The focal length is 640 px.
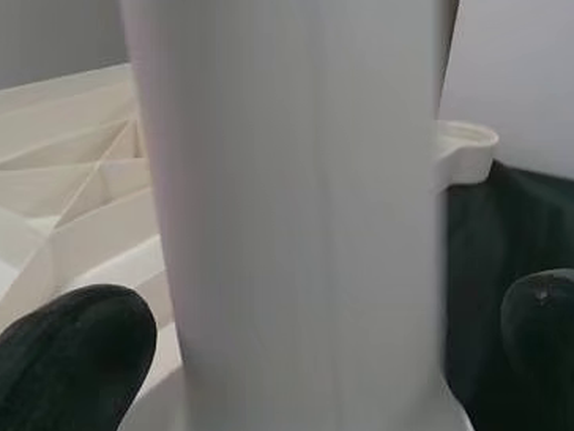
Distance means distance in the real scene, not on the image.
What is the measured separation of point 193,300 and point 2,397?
0.030 meters

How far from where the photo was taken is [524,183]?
50.4cm

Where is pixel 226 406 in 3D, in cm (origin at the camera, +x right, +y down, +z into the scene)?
(-0.9, 2.7, 9.0)

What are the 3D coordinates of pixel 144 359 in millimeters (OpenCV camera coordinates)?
(-20, 21, 90)

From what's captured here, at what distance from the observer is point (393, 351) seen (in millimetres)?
88

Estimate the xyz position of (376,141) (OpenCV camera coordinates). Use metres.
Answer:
(0.011, -0.009, 0.078)

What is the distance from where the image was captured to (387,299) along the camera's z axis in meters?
0.086

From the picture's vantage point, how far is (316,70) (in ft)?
0.239

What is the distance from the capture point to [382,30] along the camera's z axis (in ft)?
0.242

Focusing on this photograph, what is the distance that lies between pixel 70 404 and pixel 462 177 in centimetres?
48.9

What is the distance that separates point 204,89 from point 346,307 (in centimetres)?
3.3

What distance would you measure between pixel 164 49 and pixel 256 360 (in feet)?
0.138

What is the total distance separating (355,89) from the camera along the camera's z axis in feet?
0.247

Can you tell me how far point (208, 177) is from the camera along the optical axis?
0.258ft

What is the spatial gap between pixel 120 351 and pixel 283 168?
0.033 m

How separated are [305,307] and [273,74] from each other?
0.030m

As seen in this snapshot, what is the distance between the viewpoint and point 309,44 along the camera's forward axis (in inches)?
2.82

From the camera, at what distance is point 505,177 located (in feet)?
1.687
